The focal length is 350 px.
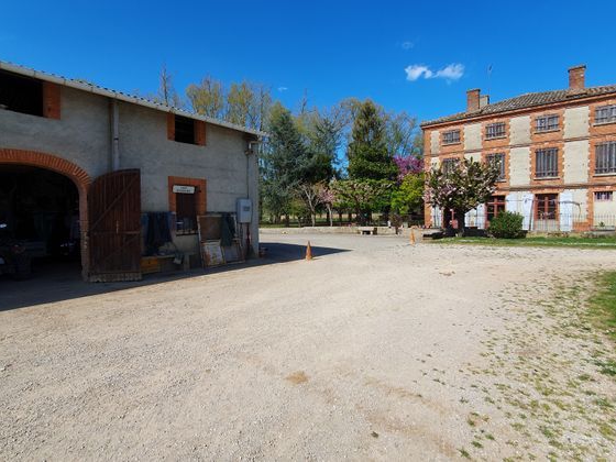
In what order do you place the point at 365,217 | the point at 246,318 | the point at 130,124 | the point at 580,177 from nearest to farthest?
the point at 246,318
the point at 130,124
the point at 580,177
the point at 365,217

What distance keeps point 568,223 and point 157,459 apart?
31029 mm

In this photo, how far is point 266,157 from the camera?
113 feet

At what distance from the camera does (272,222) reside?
43.0 metres

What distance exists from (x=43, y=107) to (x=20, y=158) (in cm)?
147

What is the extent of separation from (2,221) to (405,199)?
2775 centimetres

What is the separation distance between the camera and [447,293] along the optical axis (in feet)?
25.6

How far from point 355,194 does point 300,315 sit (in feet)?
90.9

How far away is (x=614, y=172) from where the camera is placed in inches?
986

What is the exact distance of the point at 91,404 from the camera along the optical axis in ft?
10.1

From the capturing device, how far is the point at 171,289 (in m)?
8.01

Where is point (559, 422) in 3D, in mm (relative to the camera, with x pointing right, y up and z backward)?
(2100, -1613, -3053)

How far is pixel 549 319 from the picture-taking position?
19.6ft

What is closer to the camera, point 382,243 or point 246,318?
point 246,318

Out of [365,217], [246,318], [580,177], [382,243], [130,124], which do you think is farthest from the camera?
[365,217]

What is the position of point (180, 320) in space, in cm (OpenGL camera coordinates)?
(-212, -148, -563)

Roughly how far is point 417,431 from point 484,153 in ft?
102

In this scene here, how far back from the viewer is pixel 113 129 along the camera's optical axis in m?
9.24

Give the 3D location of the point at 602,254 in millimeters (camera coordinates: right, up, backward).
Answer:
(11454, -922, -14311)

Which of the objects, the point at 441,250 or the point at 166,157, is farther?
the point at 441,250

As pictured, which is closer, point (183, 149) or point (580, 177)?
point (183, 149)

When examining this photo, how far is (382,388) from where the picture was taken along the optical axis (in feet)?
11.7

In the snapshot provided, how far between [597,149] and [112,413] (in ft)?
106
